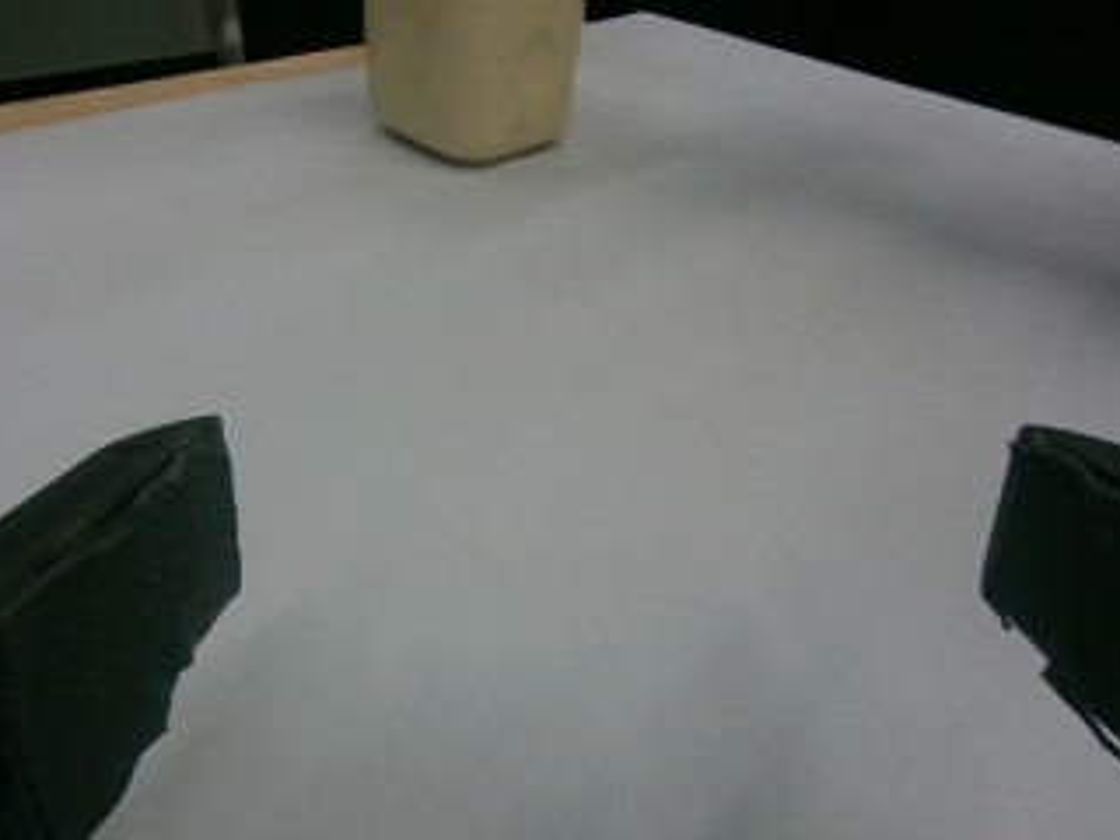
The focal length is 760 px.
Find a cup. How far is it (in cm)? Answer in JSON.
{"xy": [470, 71], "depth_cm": 33.2}
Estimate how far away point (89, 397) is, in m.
0.22
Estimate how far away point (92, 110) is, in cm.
40.9
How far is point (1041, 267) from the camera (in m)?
0.34
